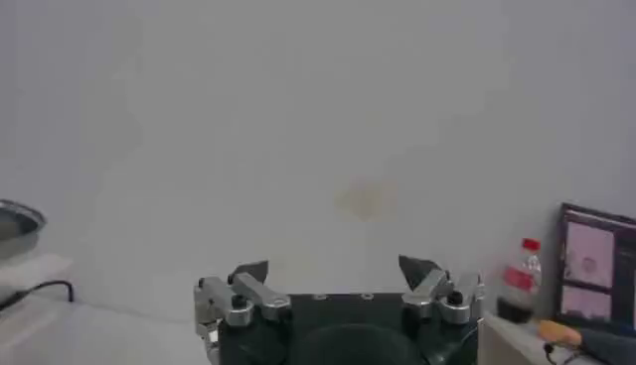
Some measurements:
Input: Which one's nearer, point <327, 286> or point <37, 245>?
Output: Point <37, 245>
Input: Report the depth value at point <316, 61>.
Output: 624 millimetres
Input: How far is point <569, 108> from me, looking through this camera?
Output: 672 millimetres
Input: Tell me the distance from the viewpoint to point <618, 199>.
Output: 701 millimetres
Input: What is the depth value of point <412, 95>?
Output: 642 millimetres
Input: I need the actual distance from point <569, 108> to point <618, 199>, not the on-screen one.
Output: 234 millimetres
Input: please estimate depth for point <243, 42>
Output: 611 millimetres
